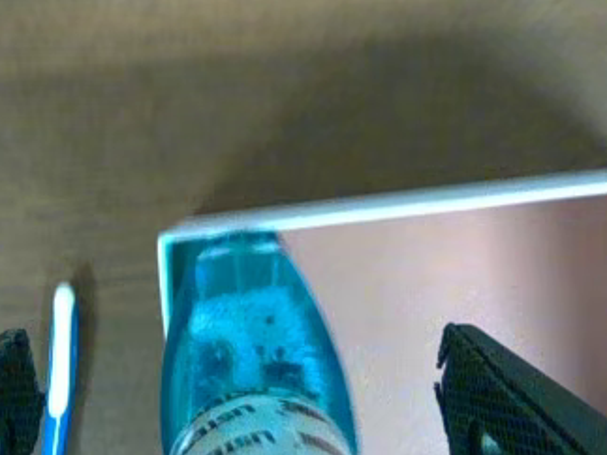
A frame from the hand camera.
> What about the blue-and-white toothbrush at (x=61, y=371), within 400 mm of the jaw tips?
yes
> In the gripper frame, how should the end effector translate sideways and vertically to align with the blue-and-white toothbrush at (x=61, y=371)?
left: 73 mm; down: 113 mm
